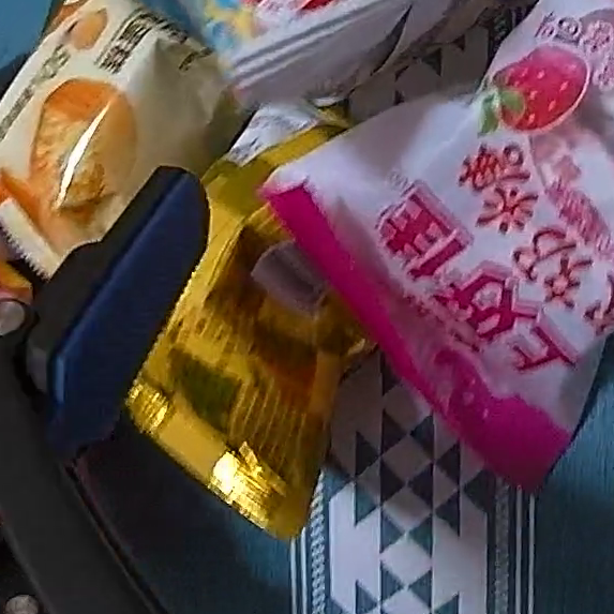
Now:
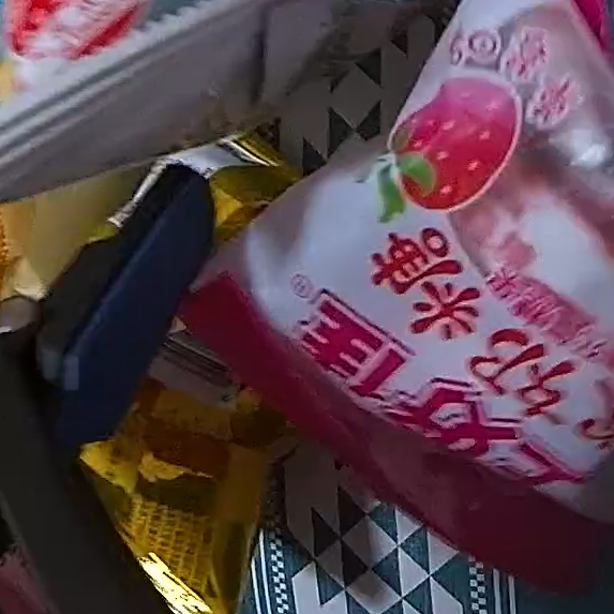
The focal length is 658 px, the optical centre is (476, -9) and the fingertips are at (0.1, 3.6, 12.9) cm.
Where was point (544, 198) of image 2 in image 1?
[591, 138]
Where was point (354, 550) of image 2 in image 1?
[392, 467]
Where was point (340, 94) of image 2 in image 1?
[403, 80]
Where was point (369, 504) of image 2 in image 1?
[408, 423]
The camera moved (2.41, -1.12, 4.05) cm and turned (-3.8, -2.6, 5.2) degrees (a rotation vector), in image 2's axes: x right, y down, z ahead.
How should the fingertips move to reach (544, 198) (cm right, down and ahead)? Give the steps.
Same point in image 1: (591, 138)
Lens distortion: small
Corrected for the turn = (591, 138) rotated by (3.8, 2.6, -5.2) degrees = (631, 82)
Shift in y = 82 - 198 = -116 px
Pixels from centre = 82 - (-9) = 91 px
Depth = (focal length * move down - pixels from centre * move ahead) / shift = (658 * (-1.12) - 91 * 4.05) / (-116) = (-736.96 - 368.55) / (-116) = -1105.51 / (-116) = 9.5 cm
Right of the camera = (x - centre x) * depth / focal length = (544 - 476) * 9.5 / 658 = 1.0 cm
Down from the camera = (y - centre y) * depth / focal length = (198 - (-9)) * 9.5 / 658 = 3.0 cm
From the fingertips = (right, down, depth) - fingertips = (1.0, 3.0, 9.5) - (0.1, 3.6, 12.9) = (0.9, -0.6, -3.4) cm
Between the fingers? maybe
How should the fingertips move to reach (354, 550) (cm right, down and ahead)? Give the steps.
Same point in image 1: (392, 467)
Lens distortion: too large to triangulate
Estimated depth ~ 11.0 cm
Right of the camera ~ -2.9 cm
Down from the camera ~ 13.1 cm
From the fingertips = (right, down, depth) - fingertips = (-2.9, 13.1, 11.0) - (0.1, 3.6, 12.9) = (-3.0, 9.5, -1.9) cm
Between the fingers? no
